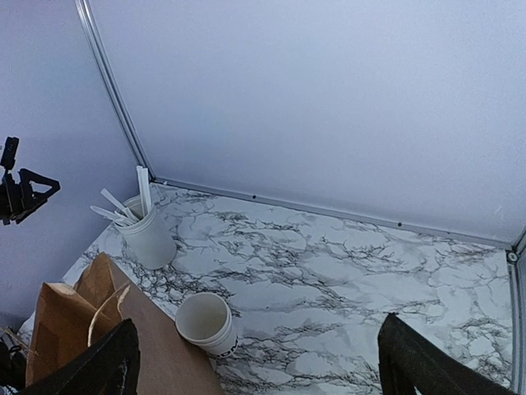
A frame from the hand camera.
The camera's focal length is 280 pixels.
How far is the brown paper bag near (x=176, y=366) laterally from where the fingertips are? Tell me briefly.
About 9.4 centimetres left, I think.

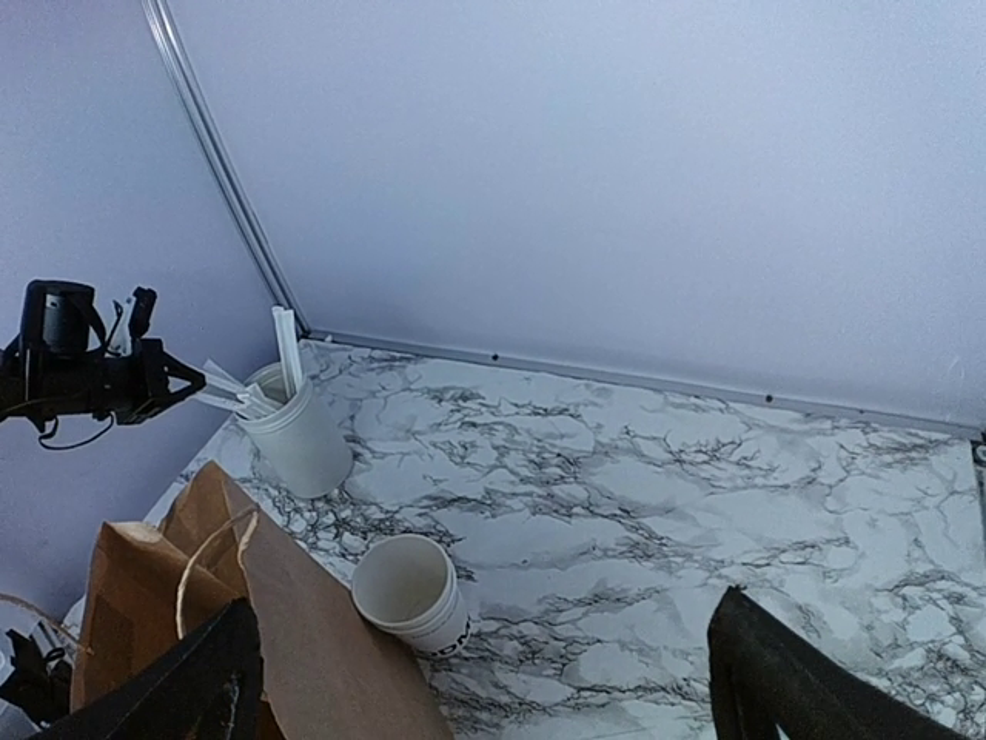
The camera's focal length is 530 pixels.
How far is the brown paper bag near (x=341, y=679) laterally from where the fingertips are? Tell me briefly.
About 8.2 centimetres left, I think.

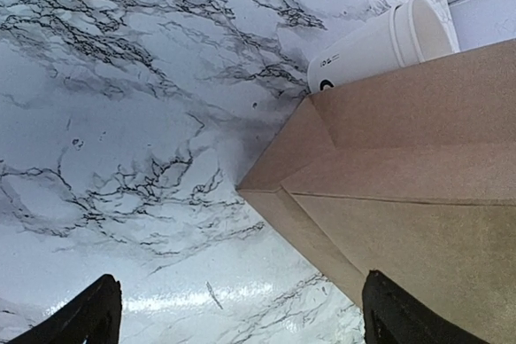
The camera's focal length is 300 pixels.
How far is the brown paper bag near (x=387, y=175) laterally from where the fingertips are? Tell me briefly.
About 7.7 centimetres right, I think.

